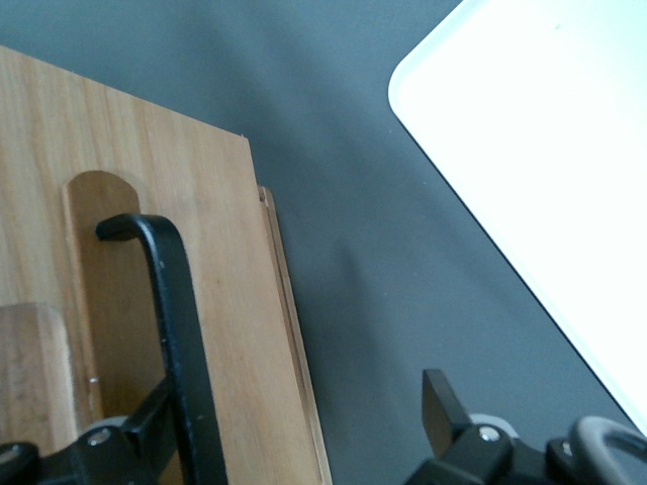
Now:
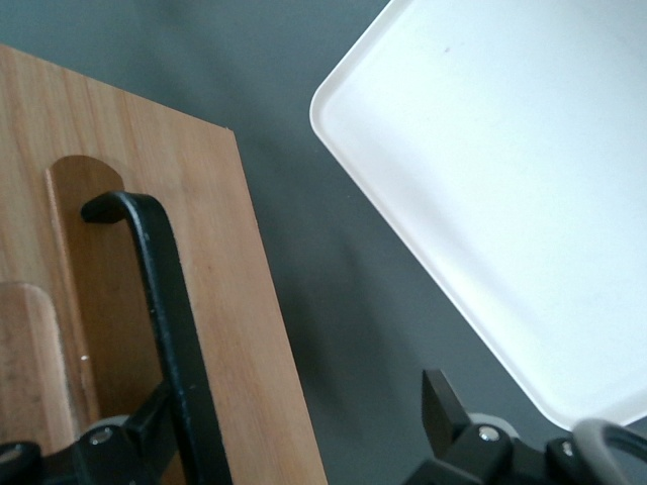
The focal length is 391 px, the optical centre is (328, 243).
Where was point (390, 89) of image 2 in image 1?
[483, 68]
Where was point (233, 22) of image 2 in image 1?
out of view
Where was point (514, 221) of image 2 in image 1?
[621, 221]
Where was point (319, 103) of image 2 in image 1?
[399, 79]
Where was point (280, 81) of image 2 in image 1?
[353, 53]
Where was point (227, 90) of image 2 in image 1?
[290, 60]
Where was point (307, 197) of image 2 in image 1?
[376, 181]
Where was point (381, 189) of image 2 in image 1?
[464, 177]
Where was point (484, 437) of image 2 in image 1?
on the gripper
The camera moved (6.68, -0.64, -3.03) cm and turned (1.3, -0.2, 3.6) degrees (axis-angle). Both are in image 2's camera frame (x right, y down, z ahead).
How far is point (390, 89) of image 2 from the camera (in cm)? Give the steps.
Same point in image 1: (483, 68)
Lens distortion: small
Without the rotation = (483, 68) rotated by (-1.3, 0.2, -3.6) degrees = (472, 69)
Shift in x = 472 − 390 = 82 px
Pixels from centre = 472 − 328 = 144 px
Depth = (focal length × move right − pixels from centre × move ahead) / shift = (391 × 6.68 − 144 × (-3.03)) / 82 = (2611.88 − (-436.32)) / 82 = 3048.2 / 82 = 37.2 cm
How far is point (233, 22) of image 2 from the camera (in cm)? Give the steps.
Same point in image 1: out of view, so can't triangulate
Depth by eye ≈ 45.2 cm
